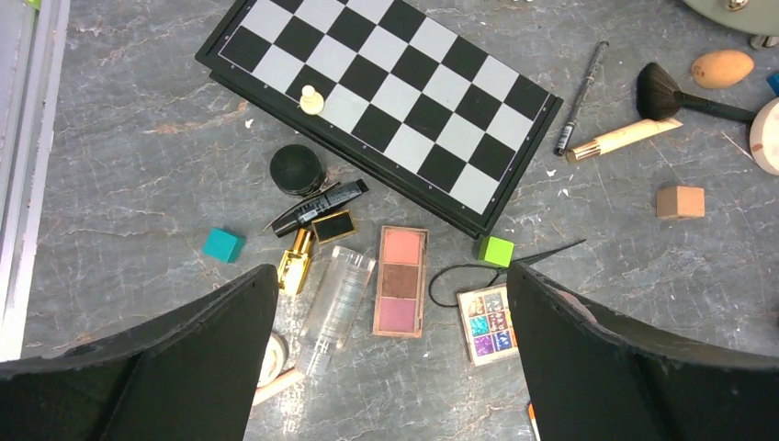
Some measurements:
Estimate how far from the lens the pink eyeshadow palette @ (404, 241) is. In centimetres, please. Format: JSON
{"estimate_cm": 39.2}
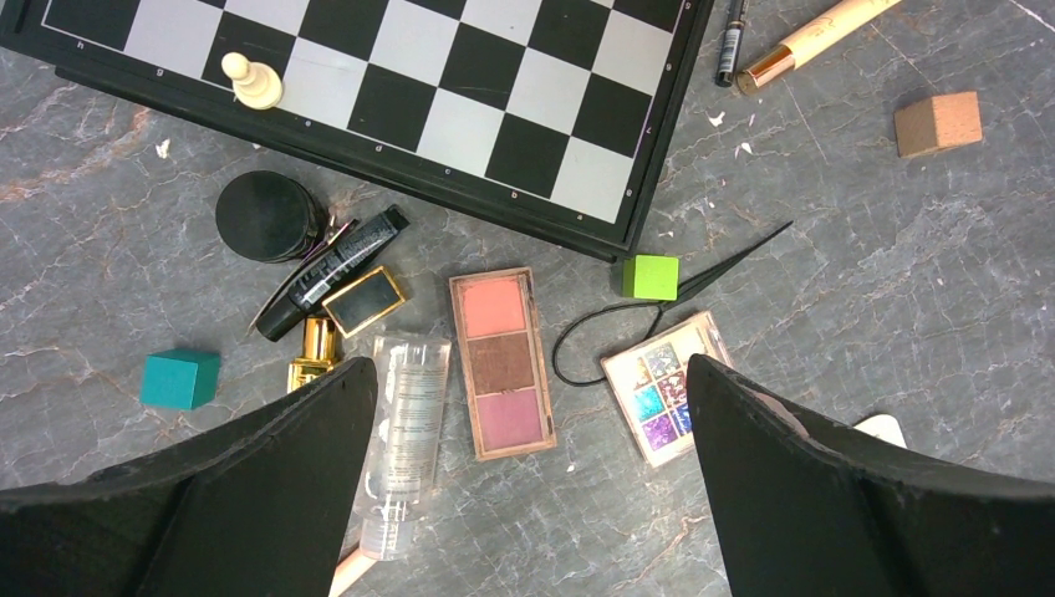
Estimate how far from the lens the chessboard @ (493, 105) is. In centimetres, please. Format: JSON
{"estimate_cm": 27.2}
